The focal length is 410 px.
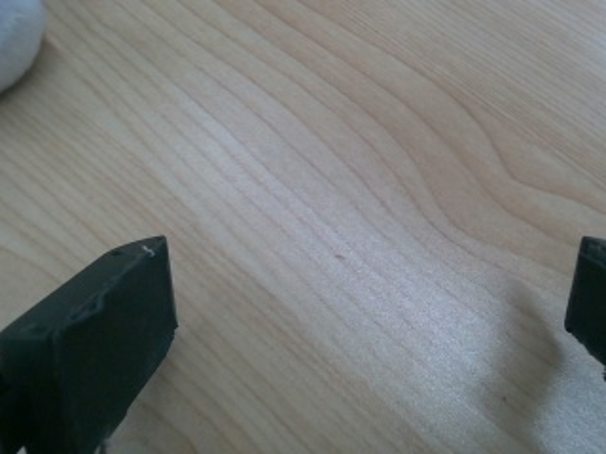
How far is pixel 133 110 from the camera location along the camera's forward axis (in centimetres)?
13.4

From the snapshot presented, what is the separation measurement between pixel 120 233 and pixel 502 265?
105 millimetres

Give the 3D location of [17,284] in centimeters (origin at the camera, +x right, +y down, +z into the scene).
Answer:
(-7.4, 1.5, 11.2)

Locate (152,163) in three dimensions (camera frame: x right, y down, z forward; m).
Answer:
(-0.044, -0.019, 0.126)

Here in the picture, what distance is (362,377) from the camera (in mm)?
98

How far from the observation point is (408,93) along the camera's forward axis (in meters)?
0.132

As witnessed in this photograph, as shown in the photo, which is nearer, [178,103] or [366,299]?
[366,299]

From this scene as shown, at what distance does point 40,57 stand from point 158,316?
116mm

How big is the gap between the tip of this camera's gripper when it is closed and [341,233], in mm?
8

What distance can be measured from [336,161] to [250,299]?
4.7 cm

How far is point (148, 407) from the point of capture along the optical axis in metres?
0.098

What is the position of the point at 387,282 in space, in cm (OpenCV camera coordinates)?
(2.2, 1.5, 10.7)

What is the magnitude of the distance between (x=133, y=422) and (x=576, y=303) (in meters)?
0.100

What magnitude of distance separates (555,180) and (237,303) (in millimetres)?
98

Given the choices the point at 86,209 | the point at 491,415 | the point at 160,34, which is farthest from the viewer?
the point at 160,34

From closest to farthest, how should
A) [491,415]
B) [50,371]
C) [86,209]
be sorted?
1. [50,371]
2. [491,415]
3. [86,209]

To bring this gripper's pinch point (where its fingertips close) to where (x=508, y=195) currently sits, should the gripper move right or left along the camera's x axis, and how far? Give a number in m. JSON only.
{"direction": "right", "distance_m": 0.043}

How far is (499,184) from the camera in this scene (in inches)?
4.61

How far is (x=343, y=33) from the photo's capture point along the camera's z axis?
144 millimetres

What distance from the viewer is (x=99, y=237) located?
0.117 m

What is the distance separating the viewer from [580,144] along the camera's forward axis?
121 millimetres

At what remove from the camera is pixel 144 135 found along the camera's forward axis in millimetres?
130

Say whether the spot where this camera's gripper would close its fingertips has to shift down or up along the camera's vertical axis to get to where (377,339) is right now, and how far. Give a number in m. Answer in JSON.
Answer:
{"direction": "down", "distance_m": 0.022}

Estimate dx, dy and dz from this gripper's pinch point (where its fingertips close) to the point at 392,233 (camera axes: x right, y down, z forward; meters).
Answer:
(0.008, -0.005, 0.001)

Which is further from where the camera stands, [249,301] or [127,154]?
[127,154]

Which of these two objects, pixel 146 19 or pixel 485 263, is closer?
pixel 485 263
